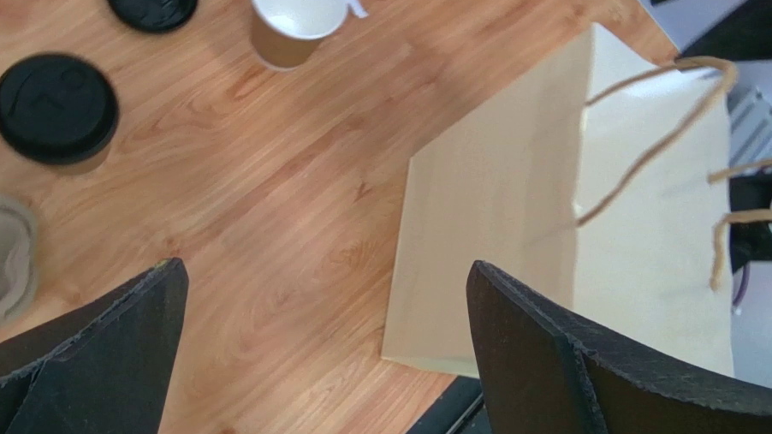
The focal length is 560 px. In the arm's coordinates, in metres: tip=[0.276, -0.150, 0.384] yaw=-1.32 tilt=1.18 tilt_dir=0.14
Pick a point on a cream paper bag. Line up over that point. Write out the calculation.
Cream paper bag: at (516, 172)
Spot straight below the gripper: (217, 339)
Error right in the picture ≈ 0.176 m
Error up in the picture ≈ 0.104 m
Picture right, in the arm's axes = (cos(yaw), sin(yaw)) = (cos(-1.32), sin(-1.32)) = (0.248, -0.969)
Picture up, in the arm's axes = (-sin(yaw), cos(yaw)) = (0.969, 0.248)
Move = error right × picture right + error up × picture up = 0.176 × (0.248, -0.969) + 0.104 × (0.969, 0.248) = (0.144, -0.145) m
Goal = tip + move = (0.276, -0.150) + (0.144, -0.145) = (0.420, -0.295) m
Length of the move = √(0.144² + (-0.145)²) = 0.204 m
Lined up before moving (within 0.02 m)? 0.204 ≥ 0.02, so no
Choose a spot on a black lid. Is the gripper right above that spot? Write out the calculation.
Black lid: at (56, 106)
Spot straight below the gripper: (217, 339)
Error right in the picture ≈ -0.135 m
Error up in the picture ≈ 0.157 m
Picture right, in the arm's axes = (cos(yaw), sin(yaw)) = (cos(-1.32), sin(-1.32)) = (0.248, -0.969)
Picture up, in the arm's axes = (-sin(yaw), cos(yaw)) = (0.969, 0.248)
Move = error right × picture right + error up × picture up = -0.135 × (0.248, -0.969) + 0.157 × (0.969, 0.248) = (0.119, 0.170) m
Goal = tip + move = (0.276, -0.150) + (0.119, 0.170) = (0.395, 0.020) m
Length of the move = √(0.119² + 0.170²) = 0.208 m
Lined up (within 0.02 m)? 0.208 ≥ 0.02, so no
